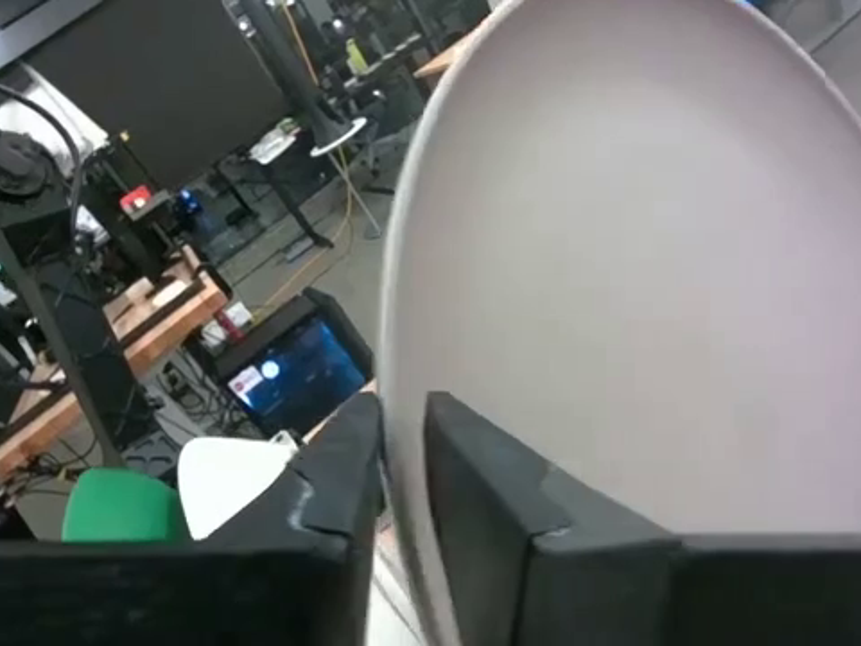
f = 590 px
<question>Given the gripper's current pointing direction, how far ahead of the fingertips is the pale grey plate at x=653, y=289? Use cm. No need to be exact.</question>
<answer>5</answer>
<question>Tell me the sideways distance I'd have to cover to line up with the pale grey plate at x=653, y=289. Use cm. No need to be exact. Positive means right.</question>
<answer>+7</answer>
